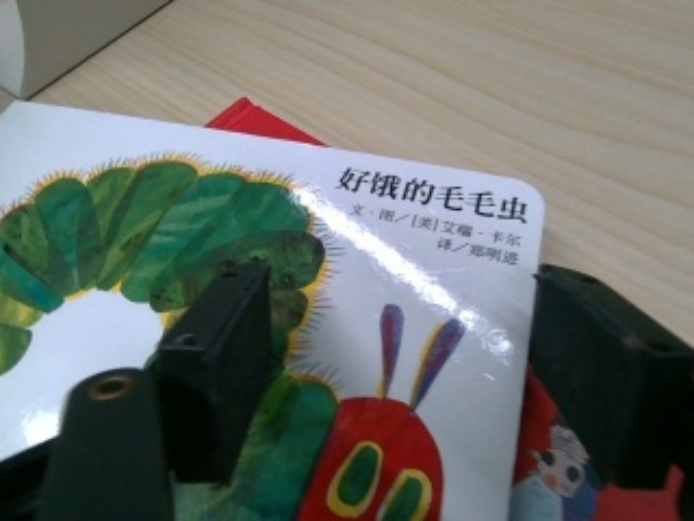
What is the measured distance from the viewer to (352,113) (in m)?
0.181

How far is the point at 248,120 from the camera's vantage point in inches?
6.64

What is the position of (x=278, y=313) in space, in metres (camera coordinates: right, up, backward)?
(-0.015, -0.012, -0.103)

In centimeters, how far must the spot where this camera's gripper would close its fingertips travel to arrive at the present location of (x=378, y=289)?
0.3

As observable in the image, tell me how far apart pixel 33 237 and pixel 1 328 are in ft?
0.089

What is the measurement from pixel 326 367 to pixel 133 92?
165 mm

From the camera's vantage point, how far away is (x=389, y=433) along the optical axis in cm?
9.6

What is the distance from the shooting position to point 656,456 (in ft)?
0.215

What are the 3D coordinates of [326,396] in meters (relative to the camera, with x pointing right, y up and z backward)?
(-0.004, -0.029, -0.100)

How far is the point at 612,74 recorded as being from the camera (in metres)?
0.175

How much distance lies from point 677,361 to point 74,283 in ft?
0.425

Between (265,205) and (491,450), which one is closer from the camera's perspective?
(491,450)

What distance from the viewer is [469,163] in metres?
0.161

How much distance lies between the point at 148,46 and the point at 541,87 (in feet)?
0.579

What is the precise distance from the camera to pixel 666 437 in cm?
6.4

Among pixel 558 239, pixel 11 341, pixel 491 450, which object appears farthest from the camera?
pixel 558 239

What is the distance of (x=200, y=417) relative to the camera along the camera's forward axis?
0.060 metres

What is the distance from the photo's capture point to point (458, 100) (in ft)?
0.582

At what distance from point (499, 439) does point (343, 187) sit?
7.3 centimetres

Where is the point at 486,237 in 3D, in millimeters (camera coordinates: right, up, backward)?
(33, 5, -110)

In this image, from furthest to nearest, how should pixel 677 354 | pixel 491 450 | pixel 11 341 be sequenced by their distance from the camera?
pixel 11 341
pixel 491 450
pixel 677 354

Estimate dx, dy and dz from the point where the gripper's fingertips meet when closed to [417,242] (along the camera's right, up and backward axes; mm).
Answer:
(7, 11, -5)

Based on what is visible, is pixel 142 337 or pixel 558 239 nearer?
pixel 142 337

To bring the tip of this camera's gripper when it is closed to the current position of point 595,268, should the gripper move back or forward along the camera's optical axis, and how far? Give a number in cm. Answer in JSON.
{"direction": "forward", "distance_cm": 2.3}

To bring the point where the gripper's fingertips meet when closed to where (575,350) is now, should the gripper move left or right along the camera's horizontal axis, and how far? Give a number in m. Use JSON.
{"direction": "right", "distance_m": 0.027}

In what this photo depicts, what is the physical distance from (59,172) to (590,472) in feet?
0.533
